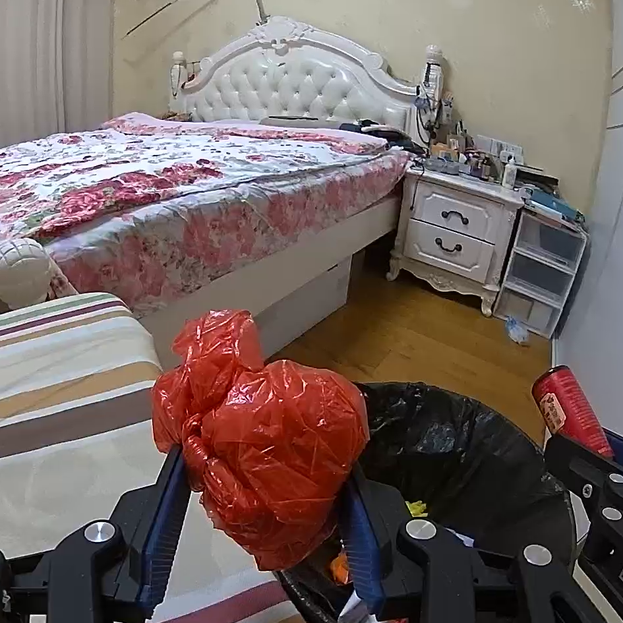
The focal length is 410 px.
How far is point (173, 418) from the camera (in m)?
0.11
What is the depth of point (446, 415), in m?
0.36
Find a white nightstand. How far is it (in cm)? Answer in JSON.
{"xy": [456, 221], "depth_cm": 151.1}
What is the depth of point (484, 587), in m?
0.06
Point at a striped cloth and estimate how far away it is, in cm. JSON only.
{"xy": [20, 424], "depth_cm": 22.8}
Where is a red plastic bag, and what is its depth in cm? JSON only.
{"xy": [273, 439], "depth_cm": 9.4}
